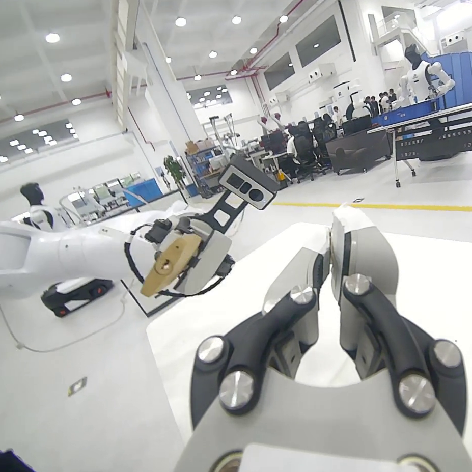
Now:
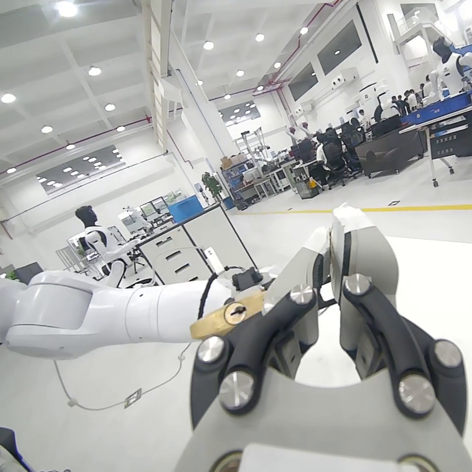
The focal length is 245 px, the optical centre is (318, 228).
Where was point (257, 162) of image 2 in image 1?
[226, 149]
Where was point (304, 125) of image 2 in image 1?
[277, 115]
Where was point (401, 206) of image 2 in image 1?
[367, 204]
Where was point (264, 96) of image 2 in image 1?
[237, 81]
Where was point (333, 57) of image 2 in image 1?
[312, 50]
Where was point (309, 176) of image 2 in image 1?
[278, 168]
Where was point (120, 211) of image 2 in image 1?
[70, 192]
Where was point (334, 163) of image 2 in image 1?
[304, 157]
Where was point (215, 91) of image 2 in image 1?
[185, 70]
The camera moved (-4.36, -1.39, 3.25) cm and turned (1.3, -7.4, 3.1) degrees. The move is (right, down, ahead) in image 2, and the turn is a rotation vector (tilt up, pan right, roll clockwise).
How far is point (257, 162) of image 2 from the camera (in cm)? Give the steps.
In image 1: (226, 149)
Lens distortion: small
Without the rotation = (226, 149) rotated by (-1.3, 7.4, -3.1) degrees = (257, 162)
Shift in x = 257 - 257 = 0 px, too small to triangulate
Depth by eye: about 642.3 cm
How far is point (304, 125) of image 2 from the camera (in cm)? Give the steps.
In image 1: (277, 115)
Lens distortion: small
Without the rotation = (277, 115) rotated by (-1.3, 7.4, -3.1) degrees = (304, 125)
Shift in x = 304 - 304 = 0 px, too small to triangulate
Depth by eye: about 676.2 cm
